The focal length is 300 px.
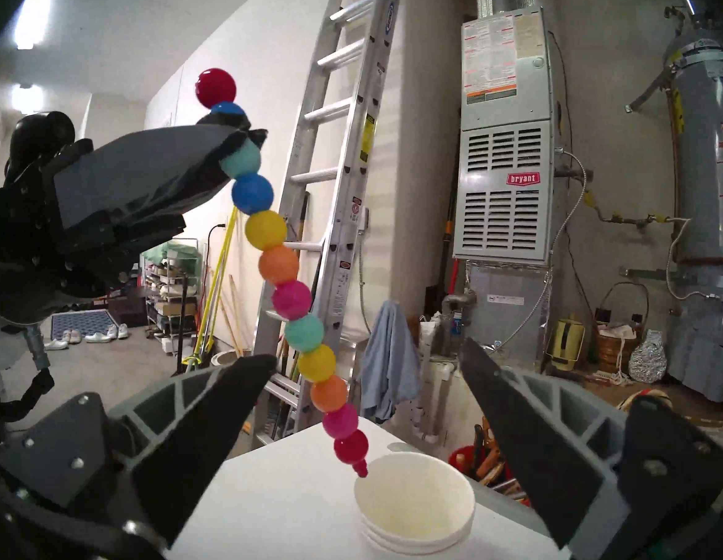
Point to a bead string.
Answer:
[275, 253]

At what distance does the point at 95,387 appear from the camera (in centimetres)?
182.3

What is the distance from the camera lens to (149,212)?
12.7 cm

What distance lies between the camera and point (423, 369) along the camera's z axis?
4.169ft

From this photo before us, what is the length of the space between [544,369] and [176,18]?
3.85m

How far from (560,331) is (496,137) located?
2.676ft

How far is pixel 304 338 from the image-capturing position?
12.3 centimetres

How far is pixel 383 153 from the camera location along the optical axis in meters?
1.36

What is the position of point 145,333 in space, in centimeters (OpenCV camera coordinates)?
(-227.4, 56.1, 293.4)

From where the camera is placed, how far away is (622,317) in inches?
50.60

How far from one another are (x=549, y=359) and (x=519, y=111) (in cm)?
100.7

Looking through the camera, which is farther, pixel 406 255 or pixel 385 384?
pixel 406 255

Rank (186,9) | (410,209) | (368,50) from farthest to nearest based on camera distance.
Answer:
(186,9) → (410,209) → (368,50)

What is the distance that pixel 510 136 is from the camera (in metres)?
1.04

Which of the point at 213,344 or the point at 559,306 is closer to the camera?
the point at 559,306

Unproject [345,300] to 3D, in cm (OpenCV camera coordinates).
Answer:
(-6.5, 7.7, 117.3)

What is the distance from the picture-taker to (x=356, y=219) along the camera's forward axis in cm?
117.6

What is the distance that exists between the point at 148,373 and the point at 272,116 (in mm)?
2112
